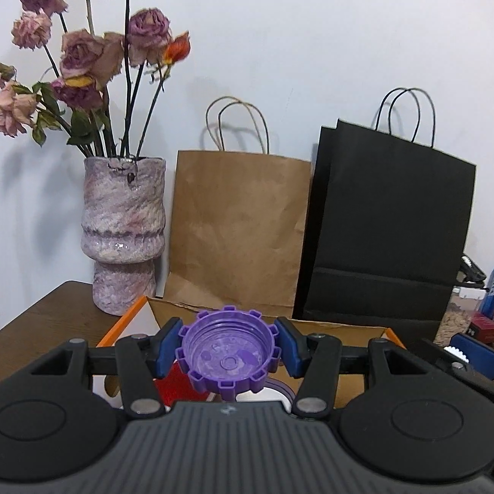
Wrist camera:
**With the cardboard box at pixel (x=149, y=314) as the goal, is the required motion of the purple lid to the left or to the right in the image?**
left

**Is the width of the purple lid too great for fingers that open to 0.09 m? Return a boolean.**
false

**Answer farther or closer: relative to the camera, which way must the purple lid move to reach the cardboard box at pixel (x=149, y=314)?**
farther

